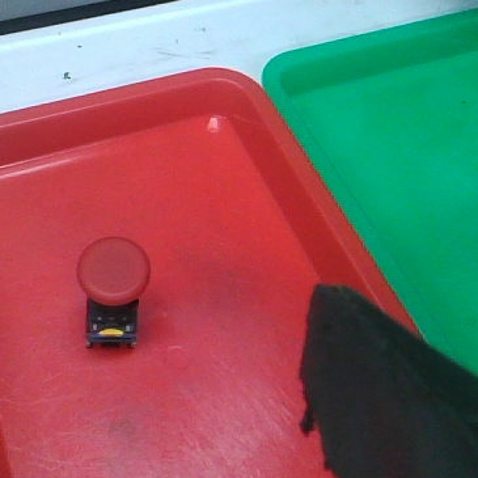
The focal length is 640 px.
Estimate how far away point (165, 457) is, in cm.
34.6
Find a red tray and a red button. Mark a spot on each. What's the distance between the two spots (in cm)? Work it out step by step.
Red tray: at (174, 427), depth ~ 35.6 cm
Red button: at (113, 267), depth ~ 32.9 cm
Offset across the image ~ 9.7 cm
Depth offset = 35.6 - 32.9 = 2.7 cm
Total distance = sqrt(offset across the image**2 + depth offset**2) = sqrt(9.7**2 + 2.7**2) = 10.1 cm
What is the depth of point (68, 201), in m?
0.442
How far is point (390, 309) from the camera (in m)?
0.374
